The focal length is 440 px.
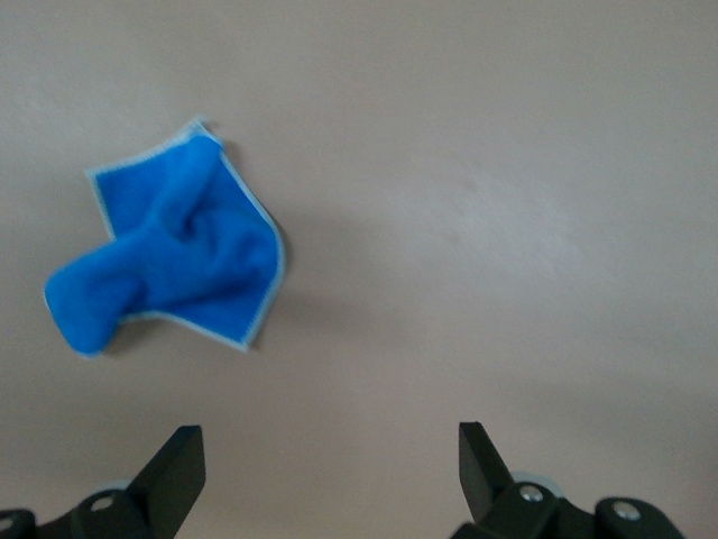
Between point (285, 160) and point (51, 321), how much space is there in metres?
0.267

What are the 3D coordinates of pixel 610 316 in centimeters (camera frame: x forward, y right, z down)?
(38.2, 22.1, 4.0)

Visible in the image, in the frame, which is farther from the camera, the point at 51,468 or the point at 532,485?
the point at 51,468

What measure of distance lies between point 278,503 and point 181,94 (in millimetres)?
385

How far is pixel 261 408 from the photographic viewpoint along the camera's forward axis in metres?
0.403

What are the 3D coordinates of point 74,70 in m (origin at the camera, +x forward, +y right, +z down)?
(0.371, -0.248, -0.174)

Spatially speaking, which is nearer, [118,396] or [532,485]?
[532,485]

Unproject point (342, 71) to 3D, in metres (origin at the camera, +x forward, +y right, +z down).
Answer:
(0.363, -0.016, -0.168)

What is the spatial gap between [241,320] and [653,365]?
37.2cm

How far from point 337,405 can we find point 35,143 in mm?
357

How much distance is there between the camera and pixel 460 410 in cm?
39.7

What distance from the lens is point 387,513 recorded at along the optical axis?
1.350 feet

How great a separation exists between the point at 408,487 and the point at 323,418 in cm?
10.5

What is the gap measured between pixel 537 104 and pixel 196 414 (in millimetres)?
411

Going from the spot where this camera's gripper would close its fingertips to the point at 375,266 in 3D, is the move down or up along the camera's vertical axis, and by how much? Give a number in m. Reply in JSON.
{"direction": "up", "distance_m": 0.064}

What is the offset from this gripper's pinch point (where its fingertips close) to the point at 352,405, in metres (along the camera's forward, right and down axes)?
(0.236, 0.003, 0.064)

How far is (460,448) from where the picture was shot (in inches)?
5.69

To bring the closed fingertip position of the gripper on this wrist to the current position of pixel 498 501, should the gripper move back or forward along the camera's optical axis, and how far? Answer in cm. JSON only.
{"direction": "back", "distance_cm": 6.0}

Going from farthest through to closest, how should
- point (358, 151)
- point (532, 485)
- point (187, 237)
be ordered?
point (358, 151), point (187, 237), point (532, 485)

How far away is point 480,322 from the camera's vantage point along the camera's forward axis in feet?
1.267

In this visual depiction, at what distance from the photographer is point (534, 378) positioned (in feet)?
1.283

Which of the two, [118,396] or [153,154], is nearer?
[153,154]

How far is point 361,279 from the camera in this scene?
0.385 meters

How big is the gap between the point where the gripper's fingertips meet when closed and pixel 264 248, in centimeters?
23.0

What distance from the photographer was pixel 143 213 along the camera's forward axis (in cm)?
37.9

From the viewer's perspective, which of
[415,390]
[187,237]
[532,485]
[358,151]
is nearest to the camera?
[532,485]

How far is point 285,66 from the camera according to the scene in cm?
36.5
